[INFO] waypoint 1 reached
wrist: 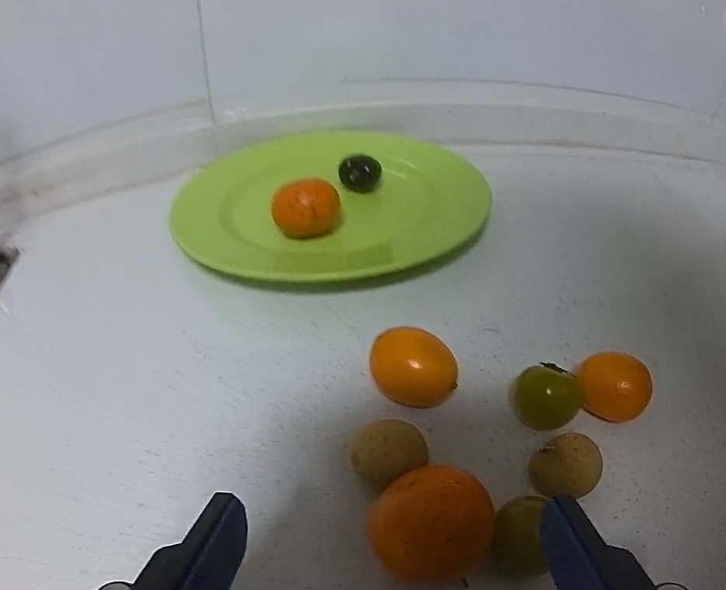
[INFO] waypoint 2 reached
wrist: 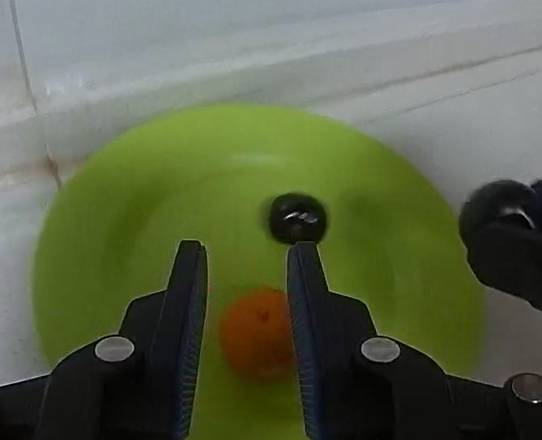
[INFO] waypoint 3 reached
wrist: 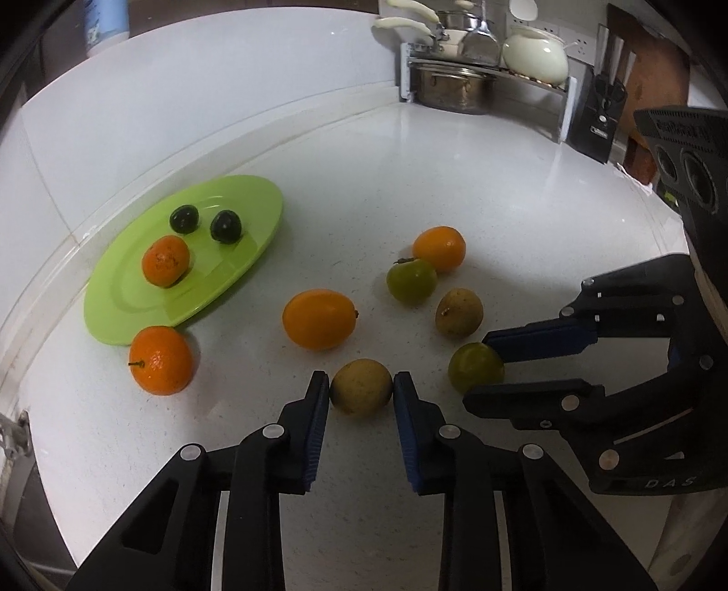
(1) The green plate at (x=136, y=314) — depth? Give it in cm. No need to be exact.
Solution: Approx. 16 cm.
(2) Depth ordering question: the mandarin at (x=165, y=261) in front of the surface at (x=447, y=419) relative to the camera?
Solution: No.
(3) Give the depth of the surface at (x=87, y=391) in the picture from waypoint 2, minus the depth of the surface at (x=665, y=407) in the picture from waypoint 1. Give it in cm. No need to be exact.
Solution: -12 cm.
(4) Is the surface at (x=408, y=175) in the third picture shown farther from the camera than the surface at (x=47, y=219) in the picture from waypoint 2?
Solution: Yes.
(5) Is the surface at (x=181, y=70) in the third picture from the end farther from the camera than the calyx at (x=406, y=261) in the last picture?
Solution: Yes.
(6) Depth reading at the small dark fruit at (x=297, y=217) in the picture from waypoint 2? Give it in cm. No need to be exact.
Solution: Approx. 24 cm.
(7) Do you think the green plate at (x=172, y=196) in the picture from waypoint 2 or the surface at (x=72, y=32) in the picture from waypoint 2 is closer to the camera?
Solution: The surface at (x=72, y=32) in the picture from waypoint 2.
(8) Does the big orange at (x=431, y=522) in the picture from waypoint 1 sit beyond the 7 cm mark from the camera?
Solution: Yes.
